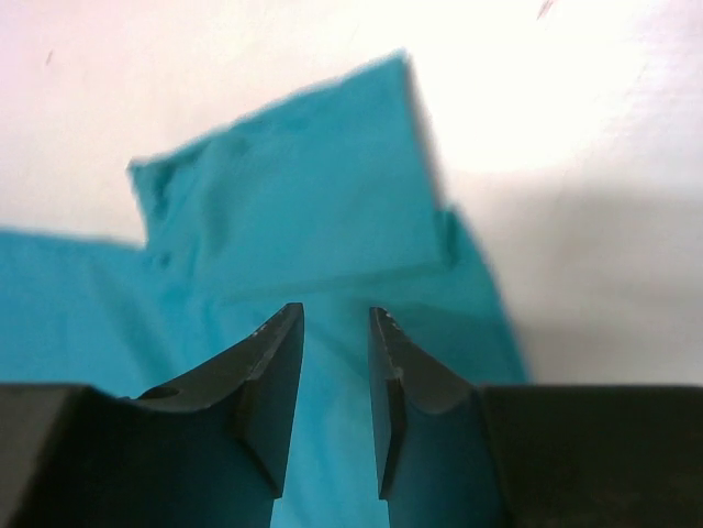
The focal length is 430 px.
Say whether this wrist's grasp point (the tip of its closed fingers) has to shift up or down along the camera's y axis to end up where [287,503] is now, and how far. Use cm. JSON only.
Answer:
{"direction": "down", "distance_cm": 10.5}

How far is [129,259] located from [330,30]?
16.7cm

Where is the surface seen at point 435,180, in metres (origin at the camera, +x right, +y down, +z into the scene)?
(0.031, -0.034, 0.162)

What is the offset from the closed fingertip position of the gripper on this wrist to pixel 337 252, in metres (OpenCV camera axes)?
(0.001, -0.024, 0.026)

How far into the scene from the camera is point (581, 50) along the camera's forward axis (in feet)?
0.435

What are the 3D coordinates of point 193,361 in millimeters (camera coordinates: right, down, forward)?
(-87, 50, 237)

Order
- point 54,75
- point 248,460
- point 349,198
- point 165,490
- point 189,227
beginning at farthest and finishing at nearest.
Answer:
point 54,75
point 189,227
point 349,198
point 248,460
point 165,490

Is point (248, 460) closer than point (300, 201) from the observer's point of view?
Yes

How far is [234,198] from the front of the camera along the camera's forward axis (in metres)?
0.190

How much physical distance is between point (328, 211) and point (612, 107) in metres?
0.103

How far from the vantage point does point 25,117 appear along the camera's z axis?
27.6cm

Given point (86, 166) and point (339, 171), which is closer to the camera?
point (339, 171)

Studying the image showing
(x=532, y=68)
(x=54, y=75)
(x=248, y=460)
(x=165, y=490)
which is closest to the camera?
(x=165, y=490)

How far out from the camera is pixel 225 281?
20.4 centimetres

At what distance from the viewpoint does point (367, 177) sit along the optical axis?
0.537ft

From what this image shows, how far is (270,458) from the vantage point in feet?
0.324

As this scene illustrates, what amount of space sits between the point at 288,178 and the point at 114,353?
178 mm

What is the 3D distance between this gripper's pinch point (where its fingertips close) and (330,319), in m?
0.039

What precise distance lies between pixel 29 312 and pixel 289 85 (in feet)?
0.896

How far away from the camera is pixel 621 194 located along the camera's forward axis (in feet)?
0.443

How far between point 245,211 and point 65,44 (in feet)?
0.546

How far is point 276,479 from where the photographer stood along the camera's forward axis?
0.353ft

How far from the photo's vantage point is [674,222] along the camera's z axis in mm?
130

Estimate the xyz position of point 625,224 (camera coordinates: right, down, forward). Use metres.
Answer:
(0.087, -0.015, 0.136)

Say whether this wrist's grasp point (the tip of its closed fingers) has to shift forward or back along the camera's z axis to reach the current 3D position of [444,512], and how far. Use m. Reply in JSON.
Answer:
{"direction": "back", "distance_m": 0.096}

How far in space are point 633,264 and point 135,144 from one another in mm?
239

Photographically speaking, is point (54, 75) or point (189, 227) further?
point (54, 75)
